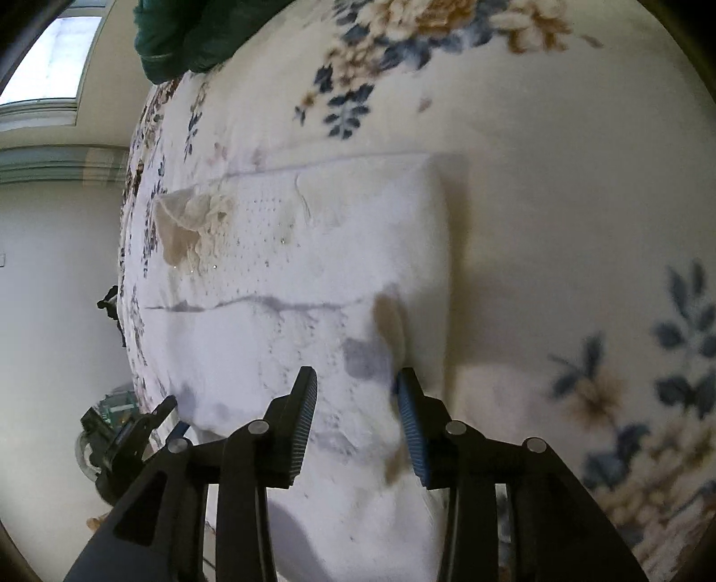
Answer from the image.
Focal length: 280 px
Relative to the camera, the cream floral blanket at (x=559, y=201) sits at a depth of 10.4cm.
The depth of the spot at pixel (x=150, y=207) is 47.2cm.
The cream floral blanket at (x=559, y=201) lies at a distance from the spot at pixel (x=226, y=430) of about 36.5cm.
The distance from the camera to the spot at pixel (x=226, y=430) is 27.3cm.
